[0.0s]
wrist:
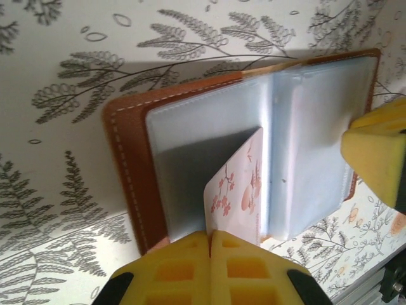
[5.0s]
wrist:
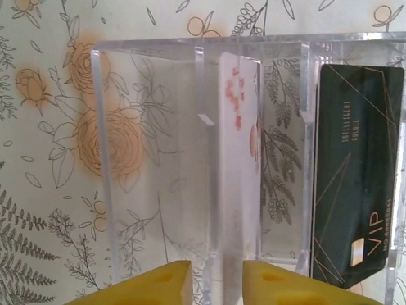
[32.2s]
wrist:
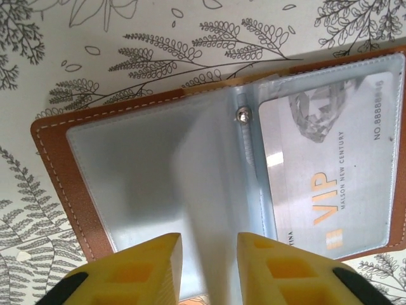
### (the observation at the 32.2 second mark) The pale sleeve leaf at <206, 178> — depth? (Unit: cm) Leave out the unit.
11

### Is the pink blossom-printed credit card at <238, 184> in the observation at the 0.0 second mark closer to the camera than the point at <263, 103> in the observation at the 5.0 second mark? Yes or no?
Yes

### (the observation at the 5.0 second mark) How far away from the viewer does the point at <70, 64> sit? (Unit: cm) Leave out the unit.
18

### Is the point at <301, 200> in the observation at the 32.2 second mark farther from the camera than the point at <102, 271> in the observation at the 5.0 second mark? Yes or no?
No

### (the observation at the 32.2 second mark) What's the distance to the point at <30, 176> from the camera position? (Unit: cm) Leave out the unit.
11

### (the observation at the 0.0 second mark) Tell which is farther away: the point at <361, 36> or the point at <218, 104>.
point at <361, 36>

